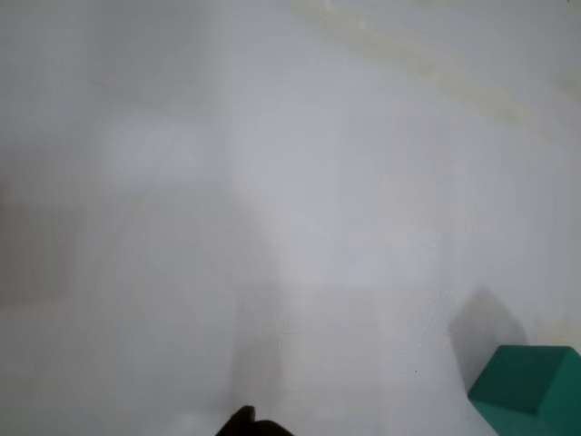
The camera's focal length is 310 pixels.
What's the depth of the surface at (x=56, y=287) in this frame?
Roughly 15.2 cm.
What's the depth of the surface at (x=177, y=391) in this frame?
Roughly 16.1 cm.
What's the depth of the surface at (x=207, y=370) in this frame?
Roughly 16.6 cm.
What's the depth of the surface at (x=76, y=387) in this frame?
Roughly 15.0 cm.
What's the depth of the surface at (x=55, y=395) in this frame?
Roughly 14.7 cm.
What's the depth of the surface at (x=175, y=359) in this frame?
Roughly 16.3 cm.
